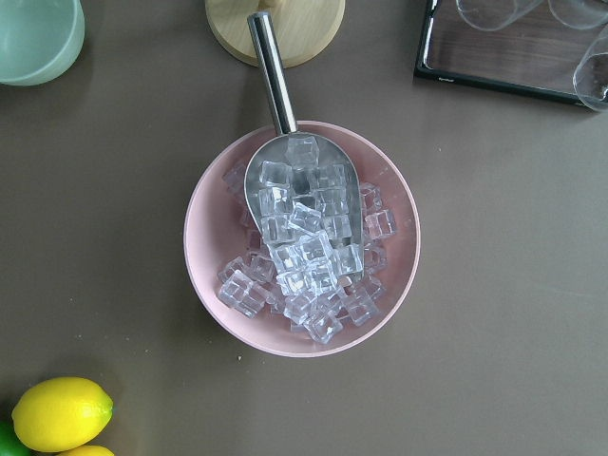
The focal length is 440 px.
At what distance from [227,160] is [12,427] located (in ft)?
1.175

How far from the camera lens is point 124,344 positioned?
0.469 m

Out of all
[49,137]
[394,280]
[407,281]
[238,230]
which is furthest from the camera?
[49,137]

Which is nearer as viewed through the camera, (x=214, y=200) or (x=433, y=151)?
(x=214, y=200)

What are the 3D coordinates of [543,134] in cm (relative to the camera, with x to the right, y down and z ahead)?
(25.6, -9.9, 47.0)

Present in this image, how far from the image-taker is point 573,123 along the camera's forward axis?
47.1 cm

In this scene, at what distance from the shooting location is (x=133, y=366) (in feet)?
1.535

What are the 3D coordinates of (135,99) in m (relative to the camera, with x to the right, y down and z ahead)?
(-0.186, -0.139, 0.481)

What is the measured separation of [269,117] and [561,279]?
0.356m

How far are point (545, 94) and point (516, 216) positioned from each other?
0.430 ft

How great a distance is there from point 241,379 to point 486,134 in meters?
0.370

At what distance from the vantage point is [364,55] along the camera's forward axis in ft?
1.568

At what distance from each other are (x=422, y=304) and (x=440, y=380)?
81 millimetres

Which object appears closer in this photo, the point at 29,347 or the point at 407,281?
the point at 407,281

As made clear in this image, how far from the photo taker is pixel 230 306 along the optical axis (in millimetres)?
402

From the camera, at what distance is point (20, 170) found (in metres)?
0.480

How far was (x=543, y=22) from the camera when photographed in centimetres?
46.7

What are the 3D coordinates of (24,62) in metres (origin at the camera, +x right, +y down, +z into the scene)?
(-0.299, -0.175, 0.465)

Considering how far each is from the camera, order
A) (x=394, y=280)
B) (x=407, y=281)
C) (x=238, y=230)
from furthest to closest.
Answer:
(x=238, y=230), (x=394, y=280), (x=407, y=281)

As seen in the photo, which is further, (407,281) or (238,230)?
(238,230)

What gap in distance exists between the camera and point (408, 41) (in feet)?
1.569

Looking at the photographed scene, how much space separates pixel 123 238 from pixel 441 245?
34.1cm

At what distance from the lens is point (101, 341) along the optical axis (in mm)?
470
